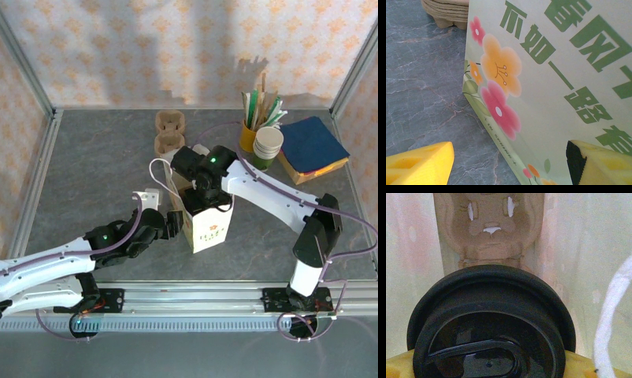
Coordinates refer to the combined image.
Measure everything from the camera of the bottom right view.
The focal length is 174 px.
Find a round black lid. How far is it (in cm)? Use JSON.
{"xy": [490, 340], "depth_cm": 7.6}
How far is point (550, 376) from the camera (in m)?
0.07
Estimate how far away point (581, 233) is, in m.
0.19
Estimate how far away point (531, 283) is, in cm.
7.9
